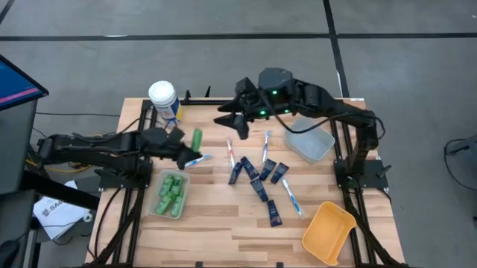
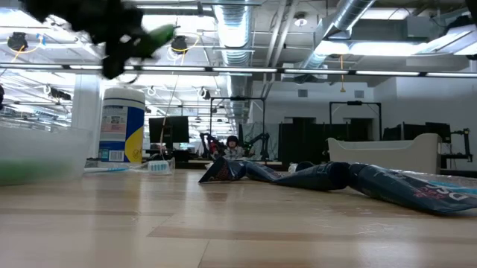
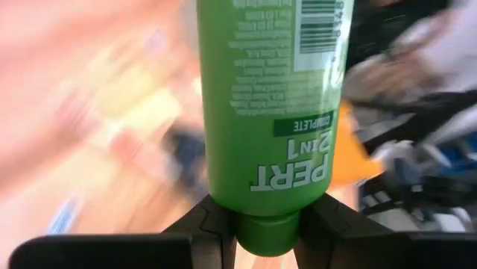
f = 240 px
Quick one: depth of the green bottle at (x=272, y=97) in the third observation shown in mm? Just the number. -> 67
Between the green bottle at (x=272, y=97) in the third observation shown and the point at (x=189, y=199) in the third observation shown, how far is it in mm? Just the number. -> 274
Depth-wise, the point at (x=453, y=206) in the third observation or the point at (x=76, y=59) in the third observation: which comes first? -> point at (x=76, y=59) in the third observation
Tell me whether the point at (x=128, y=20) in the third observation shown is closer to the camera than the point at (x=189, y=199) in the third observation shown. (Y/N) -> N
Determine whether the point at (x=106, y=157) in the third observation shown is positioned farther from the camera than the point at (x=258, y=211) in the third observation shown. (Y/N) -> Y
